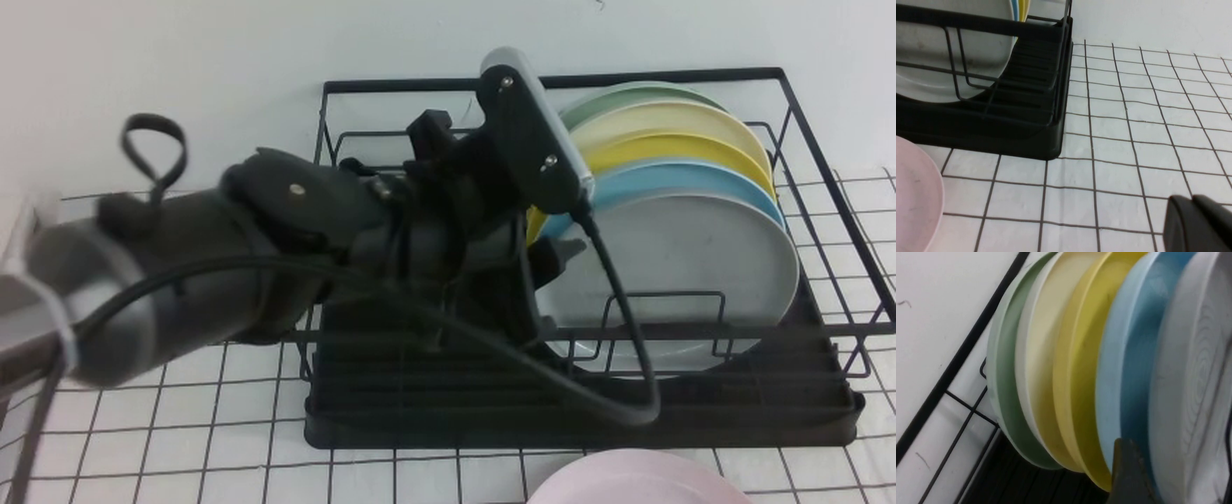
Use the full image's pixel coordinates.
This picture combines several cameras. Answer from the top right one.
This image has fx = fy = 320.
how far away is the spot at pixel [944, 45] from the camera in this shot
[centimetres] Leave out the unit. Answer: 36.1
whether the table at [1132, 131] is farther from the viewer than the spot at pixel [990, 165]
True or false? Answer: True.
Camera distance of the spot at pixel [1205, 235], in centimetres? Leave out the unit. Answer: 8.4
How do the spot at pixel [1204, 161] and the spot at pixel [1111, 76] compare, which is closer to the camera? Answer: spot at pixel [1204, 161]
